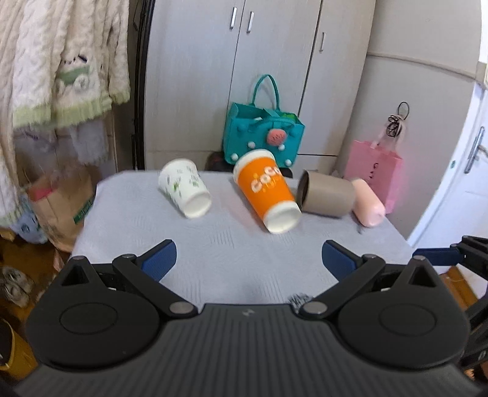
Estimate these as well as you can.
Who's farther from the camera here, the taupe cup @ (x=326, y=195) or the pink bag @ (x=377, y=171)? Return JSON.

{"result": "pink bag"}

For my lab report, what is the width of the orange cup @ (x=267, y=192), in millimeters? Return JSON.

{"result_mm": 72}

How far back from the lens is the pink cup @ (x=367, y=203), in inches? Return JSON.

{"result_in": 15.9}

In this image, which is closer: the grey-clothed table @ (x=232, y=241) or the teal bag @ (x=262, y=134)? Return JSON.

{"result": "grey-clothed table"}

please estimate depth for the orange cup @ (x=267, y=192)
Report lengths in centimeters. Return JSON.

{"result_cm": 35.4}

